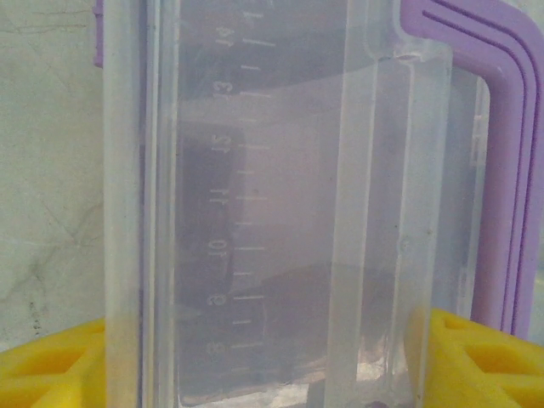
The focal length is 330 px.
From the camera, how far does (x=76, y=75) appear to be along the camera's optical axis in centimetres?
16.4

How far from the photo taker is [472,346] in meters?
0.070

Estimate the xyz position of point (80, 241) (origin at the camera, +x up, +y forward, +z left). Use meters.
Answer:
(-0.019, 0.171, 0.097)

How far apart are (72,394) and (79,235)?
13.2 cm

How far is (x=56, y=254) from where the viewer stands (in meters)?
0.168

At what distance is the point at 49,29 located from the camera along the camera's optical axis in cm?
15.9

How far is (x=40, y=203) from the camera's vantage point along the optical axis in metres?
0.164

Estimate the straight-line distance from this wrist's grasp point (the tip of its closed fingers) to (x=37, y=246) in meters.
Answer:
0.137

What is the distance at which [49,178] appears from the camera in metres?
0.164

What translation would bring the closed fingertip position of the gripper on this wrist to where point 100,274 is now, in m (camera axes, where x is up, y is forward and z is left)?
(-0.002, 0.083, 0.089)

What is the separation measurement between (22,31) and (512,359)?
0.716ft

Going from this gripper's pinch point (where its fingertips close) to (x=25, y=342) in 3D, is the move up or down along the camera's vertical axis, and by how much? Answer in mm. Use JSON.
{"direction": "down", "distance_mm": 34}

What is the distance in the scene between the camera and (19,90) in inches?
6.19

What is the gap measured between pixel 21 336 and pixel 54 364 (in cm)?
13.4

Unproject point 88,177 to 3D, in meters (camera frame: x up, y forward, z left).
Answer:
(0.014, 0.170, 0.091)

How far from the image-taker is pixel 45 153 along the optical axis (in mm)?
163

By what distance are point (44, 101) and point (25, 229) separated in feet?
0.208

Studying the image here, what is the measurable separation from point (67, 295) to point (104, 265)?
0.92 inches

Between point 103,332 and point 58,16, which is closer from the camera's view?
point 103,332

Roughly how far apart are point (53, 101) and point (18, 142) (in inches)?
1.01

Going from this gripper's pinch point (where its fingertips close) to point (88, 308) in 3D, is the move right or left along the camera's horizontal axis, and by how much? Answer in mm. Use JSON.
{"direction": "left", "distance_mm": 95}

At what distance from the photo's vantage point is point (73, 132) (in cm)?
16.6

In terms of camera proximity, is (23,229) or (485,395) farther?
(23,229)

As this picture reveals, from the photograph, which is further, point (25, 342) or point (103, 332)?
point (25, 342)

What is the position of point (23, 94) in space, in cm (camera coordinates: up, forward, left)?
(5.3, 15.8, 11.7)
